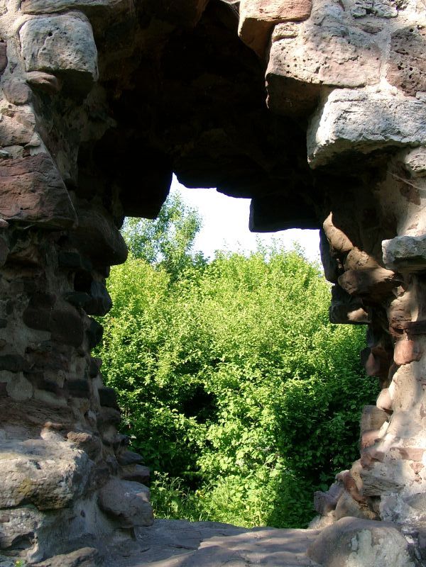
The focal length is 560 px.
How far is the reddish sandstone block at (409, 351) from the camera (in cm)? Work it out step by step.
Opposite edges: (406, 336), (406, 364)
Actual size ~ 14.6 cm
Size in pixels = 364 - 336 = 28 px
Depth = focal length * actual size / size in pixels = 560 * 14.6 / 28 = 292.0 cm
